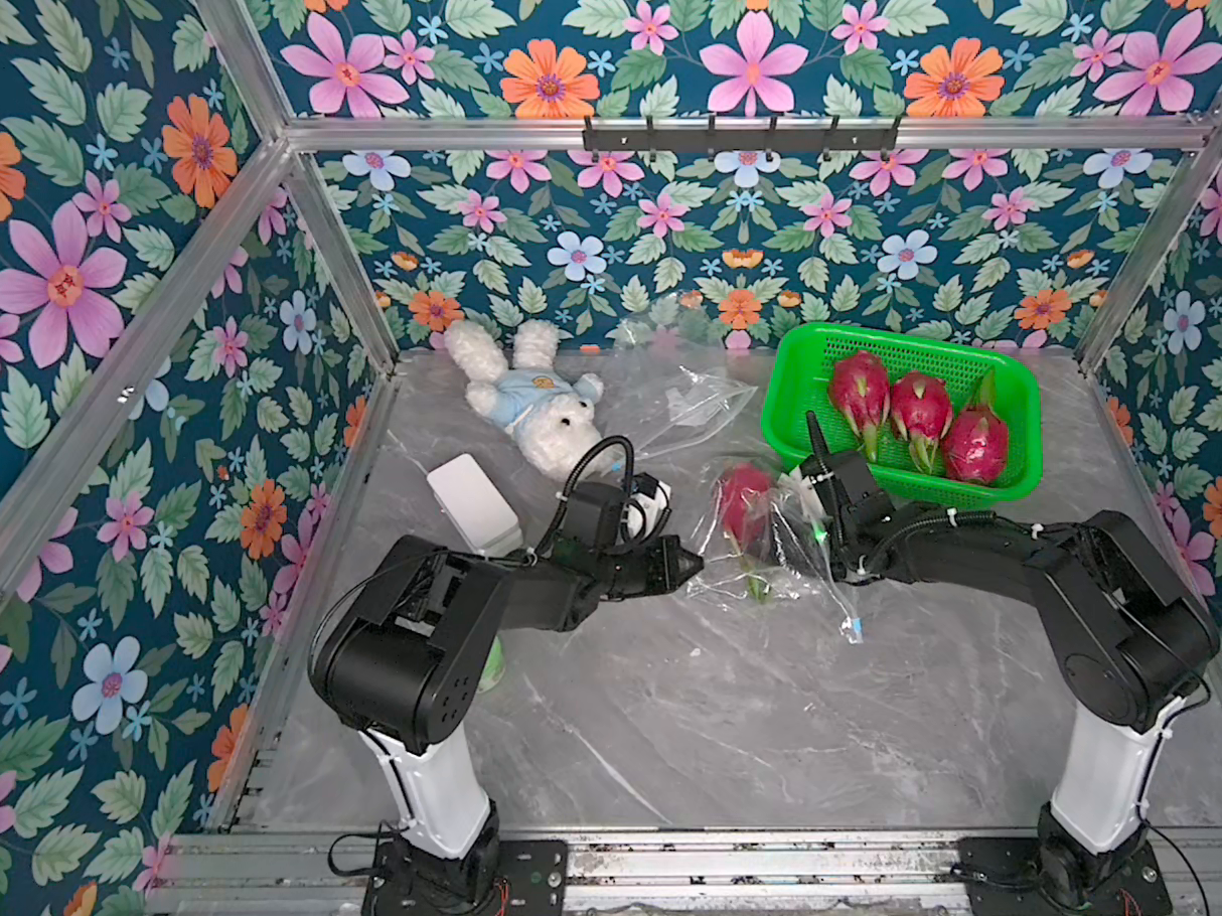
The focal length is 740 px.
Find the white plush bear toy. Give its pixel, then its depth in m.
(523, 390), 1.054 m
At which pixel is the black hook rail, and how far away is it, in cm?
(649, 138), 92.7 cm
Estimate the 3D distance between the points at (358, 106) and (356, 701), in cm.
75.7
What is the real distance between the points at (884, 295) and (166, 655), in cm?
104.7
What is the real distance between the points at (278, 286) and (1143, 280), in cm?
123.6
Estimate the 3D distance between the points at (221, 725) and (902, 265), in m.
1.09
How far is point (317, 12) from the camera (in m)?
0.84
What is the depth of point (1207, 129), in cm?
92.7
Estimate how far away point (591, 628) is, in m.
0.93
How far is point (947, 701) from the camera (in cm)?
87.3
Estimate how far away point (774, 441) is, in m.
1.00
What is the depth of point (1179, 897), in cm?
73.9
